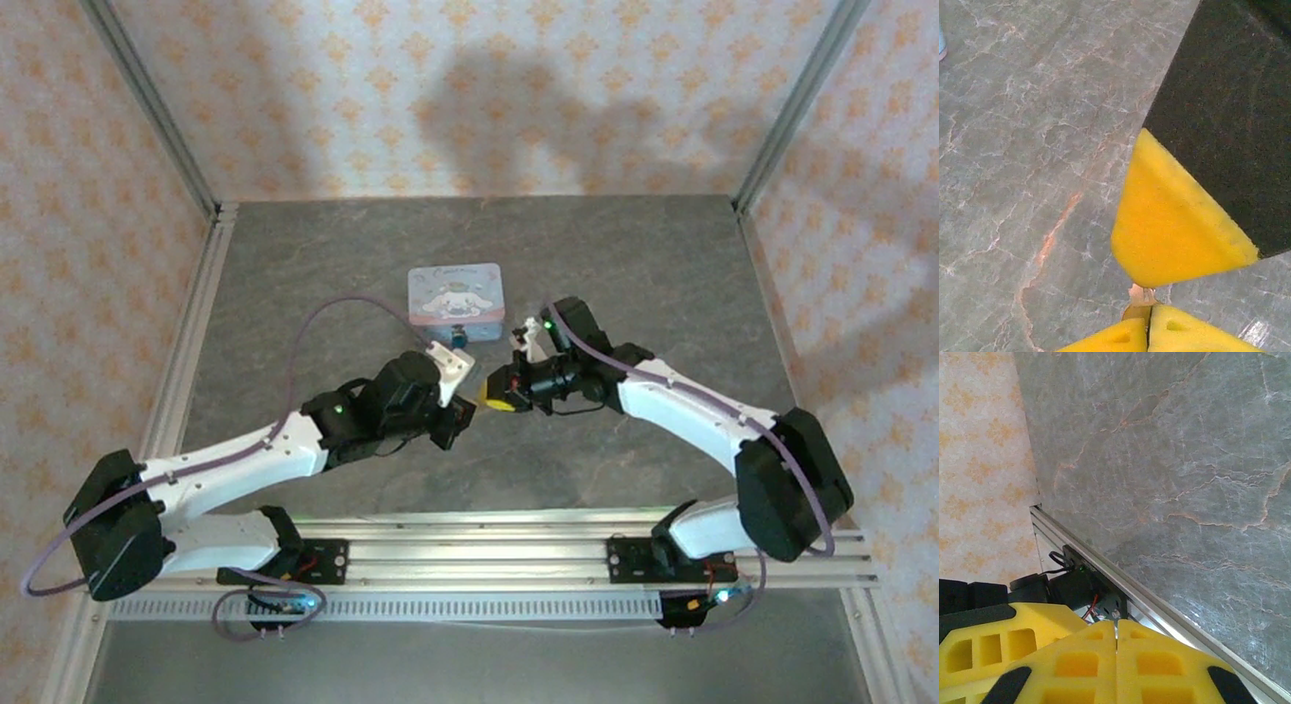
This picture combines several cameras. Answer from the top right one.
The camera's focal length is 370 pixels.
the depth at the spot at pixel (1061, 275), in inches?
Around 9.0 in.

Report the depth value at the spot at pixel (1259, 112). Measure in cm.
6.7 cm, roughly.

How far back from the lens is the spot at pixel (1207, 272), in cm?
Approximately 7.5 cm.

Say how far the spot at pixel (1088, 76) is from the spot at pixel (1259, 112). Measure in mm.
About 237 mm, straight-line.

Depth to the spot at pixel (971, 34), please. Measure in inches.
It's roughly 11.2 in from the lens.

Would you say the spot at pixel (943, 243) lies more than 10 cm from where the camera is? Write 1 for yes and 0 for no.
1

